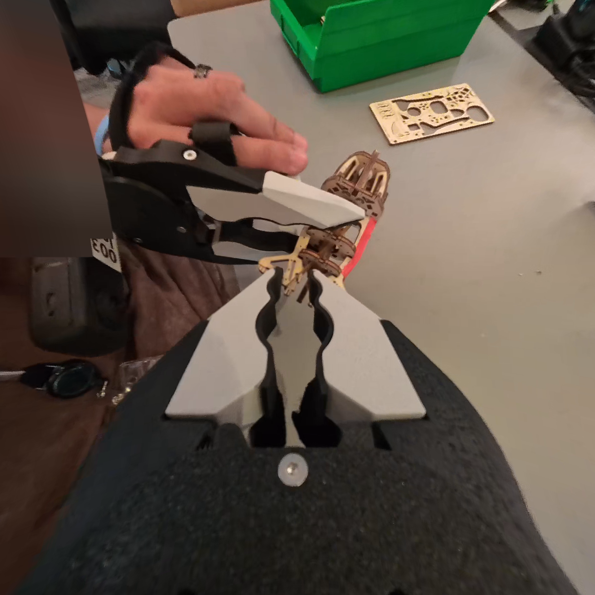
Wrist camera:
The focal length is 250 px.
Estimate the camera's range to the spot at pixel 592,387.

The spot at pixel 592,387 sits about 0.248 meters away.

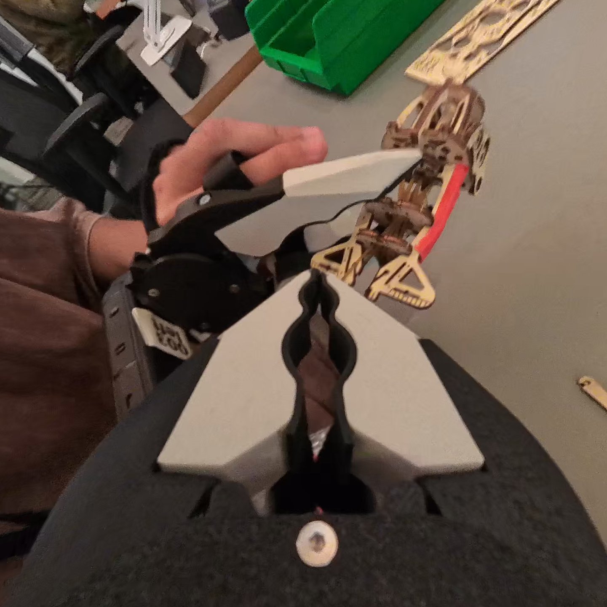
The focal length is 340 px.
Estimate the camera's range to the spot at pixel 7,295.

The spot at pixel 7,295 sits about 0.246 meters away.

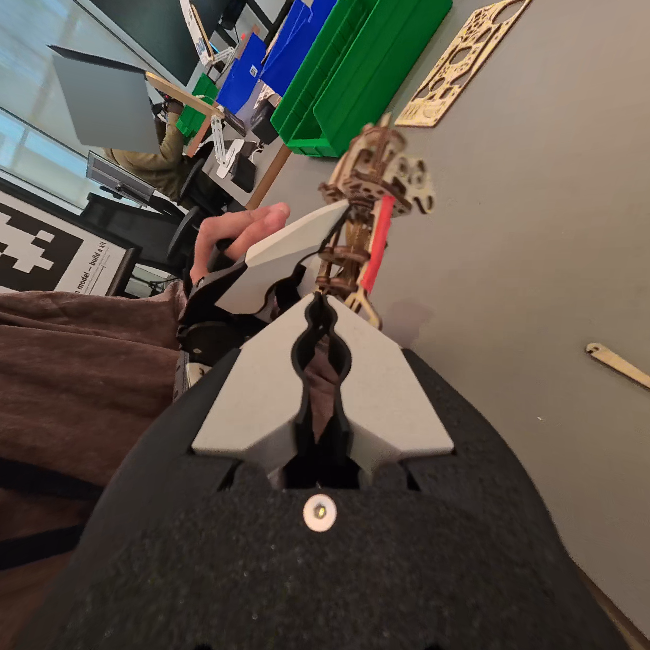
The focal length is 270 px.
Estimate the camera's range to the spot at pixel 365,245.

The spot at pixel 365,245 sits about 0.148 meters away.

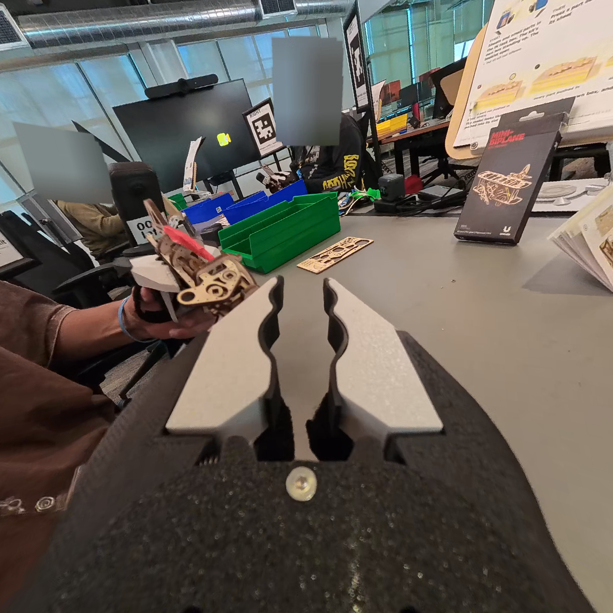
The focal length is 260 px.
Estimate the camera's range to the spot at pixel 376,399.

The spot at pixel 376,399 sits about 0.070 meters away.

